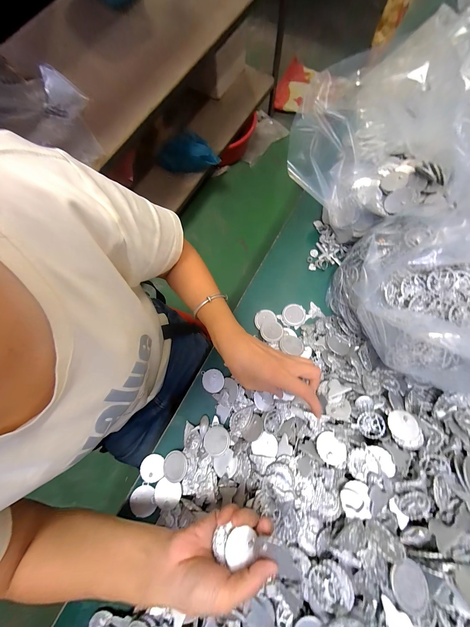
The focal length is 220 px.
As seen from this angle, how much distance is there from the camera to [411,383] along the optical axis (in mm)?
359

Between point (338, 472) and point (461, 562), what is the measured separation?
0.453 feet

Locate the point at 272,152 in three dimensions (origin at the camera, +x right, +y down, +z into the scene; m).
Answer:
(0.222, -0.962, 1.309)

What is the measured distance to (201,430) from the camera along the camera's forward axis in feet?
1.130

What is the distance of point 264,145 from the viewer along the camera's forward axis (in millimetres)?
1306

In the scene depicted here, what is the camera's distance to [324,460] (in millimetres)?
288

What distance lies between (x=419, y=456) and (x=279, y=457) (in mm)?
176

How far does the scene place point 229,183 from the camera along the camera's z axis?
1.290 m

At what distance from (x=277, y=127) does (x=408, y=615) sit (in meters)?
1.807

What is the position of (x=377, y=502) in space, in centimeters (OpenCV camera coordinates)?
(17.0, 22.5, 26.1)

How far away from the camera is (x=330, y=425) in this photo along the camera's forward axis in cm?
31.2

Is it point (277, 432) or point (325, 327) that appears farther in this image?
point (325, 327)

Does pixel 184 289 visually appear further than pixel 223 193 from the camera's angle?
No

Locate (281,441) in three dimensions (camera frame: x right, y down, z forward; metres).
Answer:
(0.068, 0.185, 0.317)

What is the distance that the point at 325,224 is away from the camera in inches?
17.01

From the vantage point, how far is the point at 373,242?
1.085 feet

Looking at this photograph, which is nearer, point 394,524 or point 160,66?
point 394,524

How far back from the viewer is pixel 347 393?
33.0 cm

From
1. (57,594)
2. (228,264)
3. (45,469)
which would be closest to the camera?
(45,469)

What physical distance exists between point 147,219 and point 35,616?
5.777ft

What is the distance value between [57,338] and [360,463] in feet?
1.215

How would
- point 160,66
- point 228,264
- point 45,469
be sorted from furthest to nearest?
1. point 228,264
2. point 160,66
3. point 45,469

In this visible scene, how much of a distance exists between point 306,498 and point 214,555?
0.406 feet
